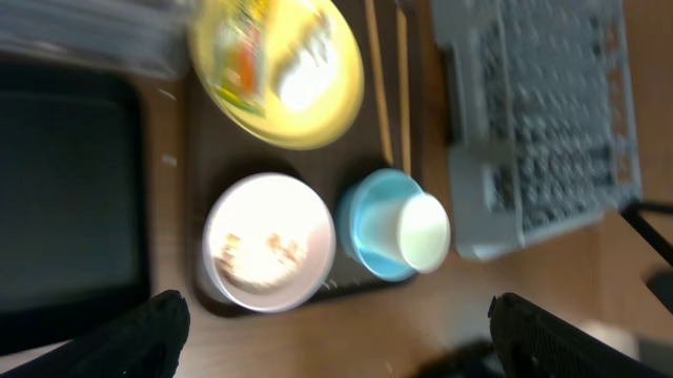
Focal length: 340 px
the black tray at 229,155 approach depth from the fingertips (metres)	0.240
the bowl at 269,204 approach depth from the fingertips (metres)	0.221
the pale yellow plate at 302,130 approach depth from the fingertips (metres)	0.292
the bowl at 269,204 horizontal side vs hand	left
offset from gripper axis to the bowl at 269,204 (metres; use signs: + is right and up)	(-0.067, -0.087)
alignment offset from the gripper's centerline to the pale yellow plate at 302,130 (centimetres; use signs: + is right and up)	(-4.0, -3.4)
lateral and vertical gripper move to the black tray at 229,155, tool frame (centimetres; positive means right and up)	(-10.6, -4.4)
